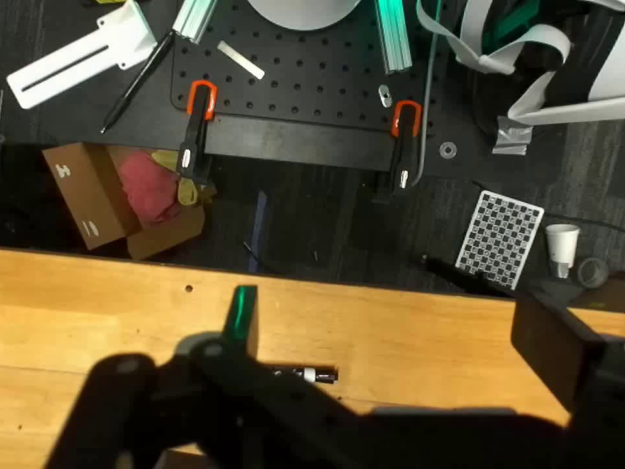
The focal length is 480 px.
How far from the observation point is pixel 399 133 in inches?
21.95

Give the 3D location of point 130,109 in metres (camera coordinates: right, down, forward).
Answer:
(-0.219, -0.150, 0.568)

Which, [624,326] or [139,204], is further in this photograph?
[139,204]

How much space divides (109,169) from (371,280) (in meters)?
0.866

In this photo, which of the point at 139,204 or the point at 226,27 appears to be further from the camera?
the point at 139,204

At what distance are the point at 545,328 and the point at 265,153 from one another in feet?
1.532

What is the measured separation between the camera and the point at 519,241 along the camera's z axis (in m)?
1.591

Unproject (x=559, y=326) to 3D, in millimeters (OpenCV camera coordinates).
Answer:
(69, 26, 136)

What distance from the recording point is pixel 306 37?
0.551 m

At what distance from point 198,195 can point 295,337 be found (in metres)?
0.809

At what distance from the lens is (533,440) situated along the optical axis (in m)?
0.089

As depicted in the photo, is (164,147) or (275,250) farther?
(275,250)

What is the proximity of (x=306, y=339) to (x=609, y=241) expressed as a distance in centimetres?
142.1

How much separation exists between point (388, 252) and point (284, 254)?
1.122 ft

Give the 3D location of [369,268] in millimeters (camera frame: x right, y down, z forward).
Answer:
(187, 113, 1578)

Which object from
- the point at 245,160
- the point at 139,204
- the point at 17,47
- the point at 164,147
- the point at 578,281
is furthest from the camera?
the point at 578,281

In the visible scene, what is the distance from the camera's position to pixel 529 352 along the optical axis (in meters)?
0.152

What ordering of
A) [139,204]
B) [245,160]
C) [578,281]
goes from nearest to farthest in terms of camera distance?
1. [139,204]
2. [245,160]
3. [578,281]

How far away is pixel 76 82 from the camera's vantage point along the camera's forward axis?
1.842 feet

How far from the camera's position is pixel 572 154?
4.972 ft

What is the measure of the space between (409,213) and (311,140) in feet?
3.418

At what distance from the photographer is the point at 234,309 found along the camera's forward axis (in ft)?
0.452

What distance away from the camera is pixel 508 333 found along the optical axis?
0.593m
